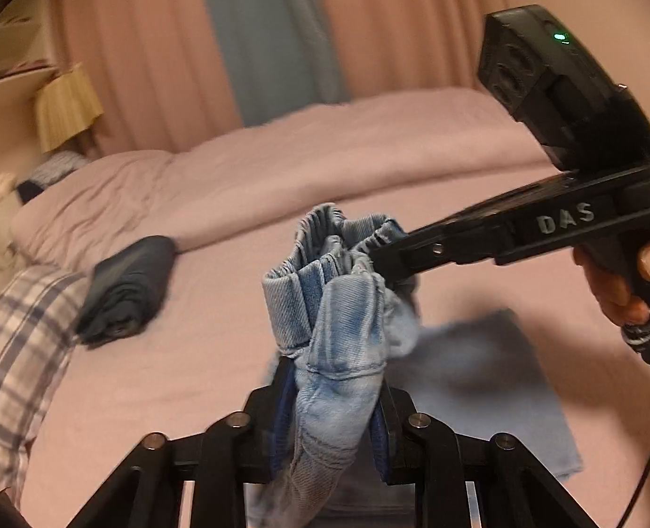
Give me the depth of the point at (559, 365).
Looks like 19.5 cm.
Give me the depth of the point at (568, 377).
Looks like 18.2 cm.
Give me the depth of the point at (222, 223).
Looks like 54.3 cm.
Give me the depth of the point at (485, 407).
Looks like 19.0 cm.
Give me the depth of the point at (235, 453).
Looks like 6.2 cm.
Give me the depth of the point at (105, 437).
Looks like 24.4 cm.
